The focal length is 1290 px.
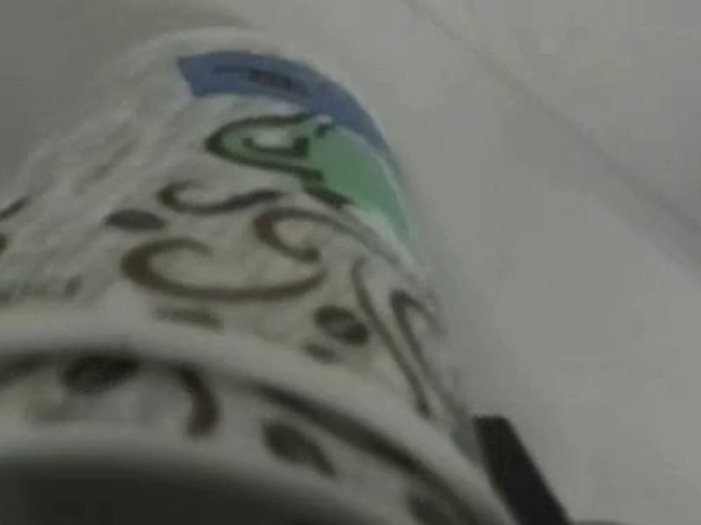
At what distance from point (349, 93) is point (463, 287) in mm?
49

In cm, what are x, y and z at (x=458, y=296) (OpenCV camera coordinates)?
(2.0, 0.7, 24.9)

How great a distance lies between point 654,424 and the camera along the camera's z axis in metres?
0.260

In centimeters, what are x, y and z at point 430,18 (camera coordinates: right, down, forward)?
(1.3, -4.0, 21.7)

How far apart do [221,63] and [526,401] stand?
10.0 centimetres

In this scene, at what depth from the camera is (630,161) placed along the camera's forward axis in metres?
0.228

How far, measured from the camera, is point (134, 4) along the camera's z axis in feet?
0.724

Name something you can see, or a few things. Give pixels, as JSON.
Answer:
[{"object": "outer cup", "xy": [247, 251]}, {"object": "inner cup", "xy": [197, 401]}]

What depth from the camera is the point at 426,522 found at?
107 mm

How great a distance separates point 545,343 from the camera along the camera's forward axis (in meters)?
0.252

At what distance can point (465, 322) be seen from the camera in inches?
9.92

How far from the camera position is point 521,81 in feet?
0.728

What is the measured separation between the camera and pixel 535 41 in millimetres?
217
